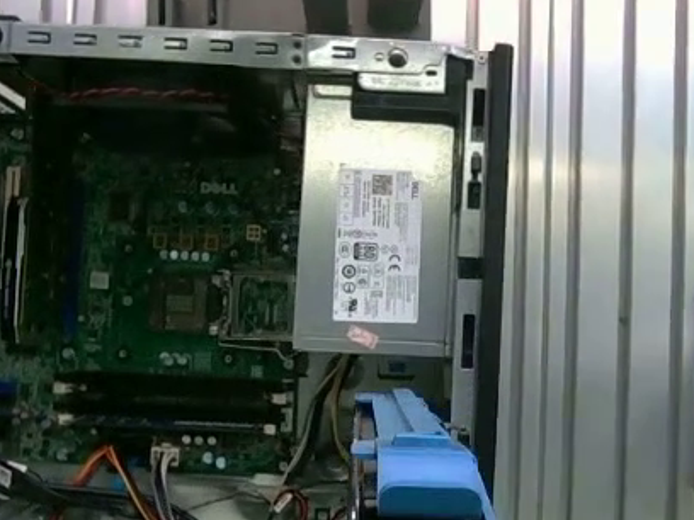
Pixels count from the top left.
how much farther is the spot at (x=220, y=230) compared to the spot at (x=451, y=403)
Use inches. 6.4
I'd like the distance from the camera to the spot at (x=441, y=498). Use inches. 4.4
what depth is the spot at (x=24, y=294) at
Use inches. 16.2
Give me the depth of the spot at (x=330, y=430). Use inches. 18.8
how far away is the spot at (x=429, y=311) from the camera in this shot
Use inches. 13.3
How far does the camera sit from the spot at (x=655, y=38)? Use inches. 20.5
Distance, the spot at (x=441, y=498) to the spot at (x=429, y=311)? Use inches. 9.0
